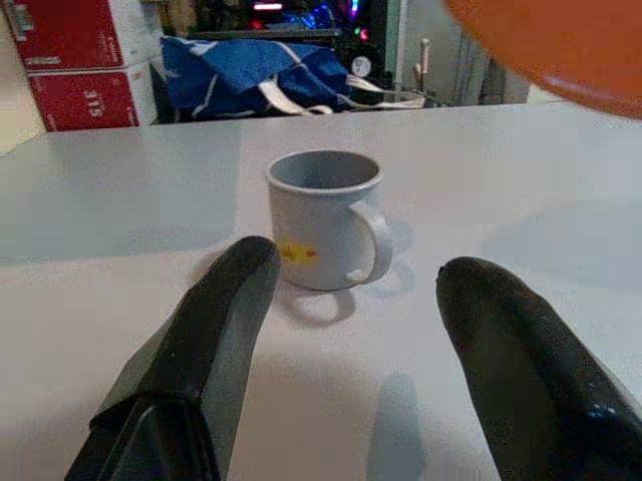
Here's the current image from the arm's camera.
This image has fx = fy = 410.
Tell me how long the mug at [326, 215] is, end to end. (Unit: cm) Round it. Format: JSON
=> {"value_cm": 11}
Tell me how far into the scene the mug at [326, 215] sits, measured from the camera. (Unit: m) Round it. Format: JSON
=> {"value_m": 0.25}
